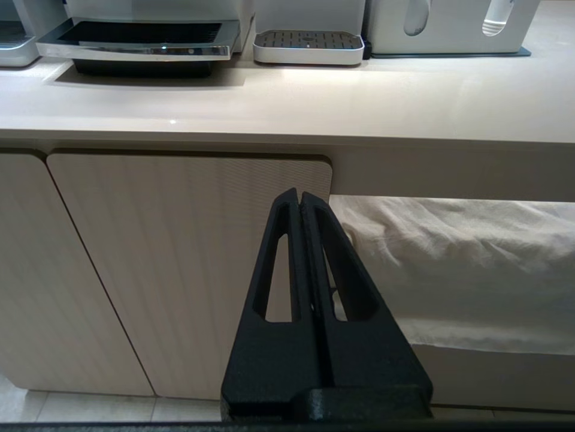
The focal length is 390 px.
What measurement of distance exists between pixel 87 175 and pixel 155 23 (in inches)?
11.48

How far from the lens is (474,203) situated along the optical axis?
0.85 metres

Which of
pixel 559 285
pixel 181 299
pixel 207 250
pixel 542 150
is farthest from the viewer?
pixel 559 285

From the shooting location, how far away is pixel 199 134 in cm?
50.1

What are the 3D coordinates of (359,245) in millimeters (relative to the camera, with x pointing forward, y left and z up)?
(810, -146, -60)

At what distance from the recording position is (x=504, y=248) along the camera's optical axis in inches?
32.65

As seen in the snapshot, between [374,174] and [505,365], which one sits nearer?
[374,174]

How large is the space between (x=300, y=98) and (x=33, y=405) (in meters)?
1.17

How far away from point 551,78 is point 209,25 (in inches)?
22.23

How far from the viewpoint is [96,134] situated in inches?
19.66

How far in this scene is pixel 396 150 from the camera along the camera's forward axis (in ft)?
1.71

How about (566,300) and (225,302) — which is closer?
(225,302)

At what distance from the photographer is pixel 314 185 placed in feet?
1.80

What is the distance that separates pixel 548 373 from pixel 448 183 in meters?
0.71

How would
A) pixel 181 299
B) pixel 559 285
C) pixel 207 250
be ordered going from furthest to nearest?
pixel 559 285 → pixel 181 299 → pixel 207 250

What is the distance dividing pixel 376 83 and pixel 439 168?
18.2 cm

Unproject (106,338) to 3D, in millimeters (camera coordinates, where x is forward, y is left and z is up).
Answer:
(864, 414, -280)

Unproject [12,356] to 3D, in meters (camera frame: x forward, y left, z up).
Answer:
(0.956, 0.709, -0.363)

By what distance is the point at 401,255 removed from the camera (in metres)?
0.84

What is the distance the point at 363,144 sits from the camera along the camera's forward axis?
20.20 inches

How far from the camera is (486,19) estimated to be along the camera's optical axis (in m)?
0.69

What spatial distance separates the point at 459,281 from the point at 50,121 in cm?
81.5

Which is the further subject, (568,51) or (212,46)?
(568,51)
